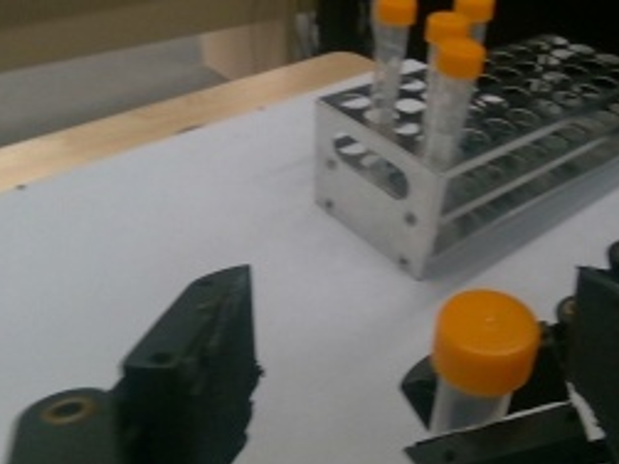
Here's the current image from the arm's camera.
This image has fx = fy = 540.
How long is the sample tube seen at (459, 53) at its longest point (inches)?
2.4 in
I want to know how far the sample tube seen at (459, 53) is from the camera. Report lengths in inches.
9.3 in
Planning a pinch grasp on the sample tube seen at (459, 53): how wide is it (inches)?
0.8 in
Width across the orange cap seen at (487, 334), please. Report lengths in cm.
2.1 cm
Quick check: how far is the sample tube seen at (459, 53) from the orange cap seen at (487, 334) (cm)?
17.3 cm
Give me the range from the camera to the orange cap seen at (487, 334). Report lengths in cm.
11.0 cm
